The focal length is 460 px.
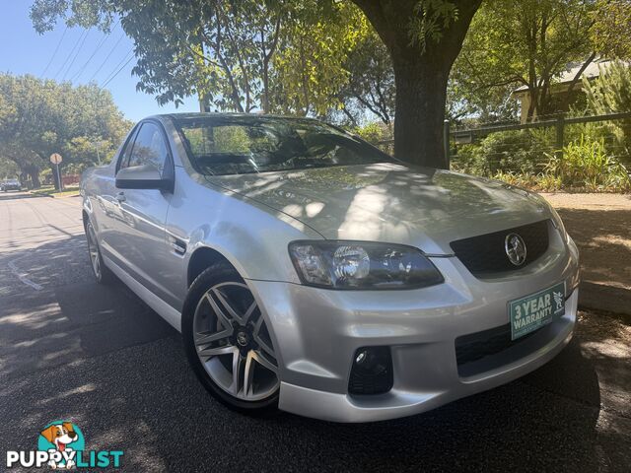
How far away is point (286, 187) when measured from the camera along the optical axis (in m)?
2.43

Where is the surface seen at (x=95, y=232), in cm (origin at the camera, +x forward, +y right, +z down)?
(463, -223, -4)

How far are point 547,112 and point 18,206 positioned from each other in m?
25.1

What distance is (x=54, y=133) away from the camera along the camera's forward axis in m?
40.3

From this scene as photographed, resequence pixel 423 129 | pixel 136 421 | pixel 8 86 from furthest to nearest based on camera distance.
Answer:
pixel 8 86, pixel 423 129, pixel 136 421

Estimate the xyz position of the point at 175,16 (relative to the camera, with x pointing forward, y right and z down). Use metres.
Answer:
(6.02, -1.84, -2.90)

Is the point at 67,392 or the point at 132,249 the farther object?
the point at 132,249

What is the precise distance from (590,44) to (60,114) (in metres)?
40.7

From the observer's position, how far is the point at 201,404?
238 cm

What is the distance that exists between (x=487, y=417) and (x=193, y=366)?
4.83 ft

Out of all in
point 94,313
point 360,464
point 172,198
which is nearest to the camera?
point 360,464

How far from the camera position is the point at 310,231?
189cm

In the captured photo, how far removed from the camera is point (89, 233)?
16.6ft

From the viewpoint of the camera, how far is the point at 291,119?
3721mm

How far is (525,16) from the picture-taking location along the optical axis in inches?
694

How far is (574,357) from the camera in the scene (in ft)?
8.79

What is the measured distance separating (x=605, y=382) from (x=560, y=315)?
573mm

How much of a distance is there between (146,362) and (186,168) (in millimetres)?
1261

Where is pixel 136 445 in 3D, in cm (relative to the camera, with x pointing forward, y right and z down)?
(207, -81, 95)

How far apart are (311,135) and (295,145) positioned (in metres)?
0.29

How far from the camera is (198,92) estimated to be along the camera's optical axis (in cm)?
995

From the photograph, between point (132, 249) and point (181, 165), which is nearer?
point (181, 165)

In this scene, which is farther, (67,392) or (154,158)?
(154,158)
